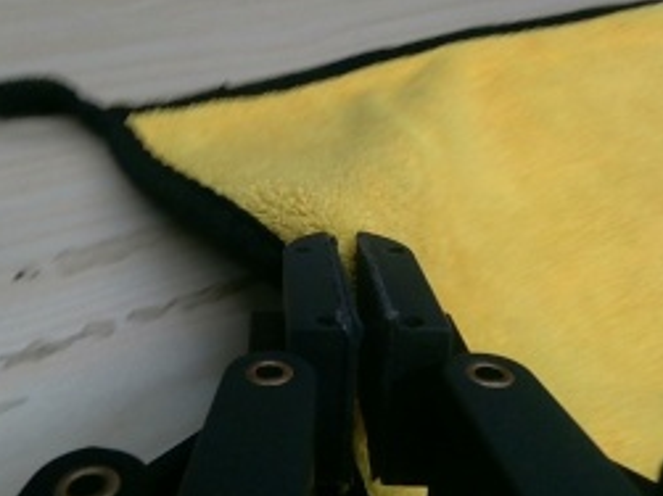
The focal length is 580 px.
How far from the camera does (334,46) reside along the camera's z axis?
0.24m

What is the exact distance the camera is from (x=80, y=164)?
7.03 inches

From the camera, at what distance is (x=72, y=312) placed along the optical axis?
0.15m

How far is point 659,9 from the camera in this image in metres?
0.30

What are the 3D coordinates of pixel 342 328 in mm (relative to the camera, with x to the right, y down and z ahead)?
(1, 11, 82)

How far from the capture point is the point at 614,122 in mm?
238

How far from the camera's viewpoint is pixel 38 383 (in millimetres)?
137

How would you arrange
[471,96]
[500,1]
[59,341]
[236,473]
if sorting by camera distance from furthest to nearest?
[500,1]
[471,96]
[59,341]
[236,473]

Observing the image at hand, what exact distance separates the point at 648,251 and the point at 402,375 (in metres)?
0.15

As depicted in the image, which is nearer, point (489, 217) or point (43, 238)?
point (43, 238)

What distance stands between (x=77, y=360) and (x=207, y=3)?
167 mm

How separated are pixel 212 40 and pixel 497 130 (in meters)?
0.12

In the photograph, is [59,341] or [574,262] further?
[574,262]

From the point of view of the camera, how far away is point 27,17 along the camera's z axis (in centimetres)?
21.6

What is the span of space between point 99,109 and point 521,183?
0.488 ft

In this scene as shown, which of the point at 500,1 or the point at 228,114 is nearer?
the point at 228,114

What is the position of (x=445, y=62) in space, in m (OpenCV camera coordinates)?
(0.045, -0.075, 0.234)

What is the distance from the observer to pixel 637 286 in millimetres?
191

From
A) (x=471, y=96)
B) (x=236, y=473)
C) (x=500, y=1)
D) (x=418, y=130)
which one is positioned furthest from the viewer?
(x=500, y=1)

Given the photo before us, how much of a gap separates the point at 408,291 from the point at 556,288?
11.2 centimetres

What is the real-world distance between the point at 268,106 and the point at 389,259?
0.12 m

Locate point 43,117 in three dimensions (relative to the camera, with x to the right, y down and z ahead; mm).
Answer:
(-97, -44, 187)

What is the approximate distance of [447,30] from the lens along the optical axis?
0.26 meters
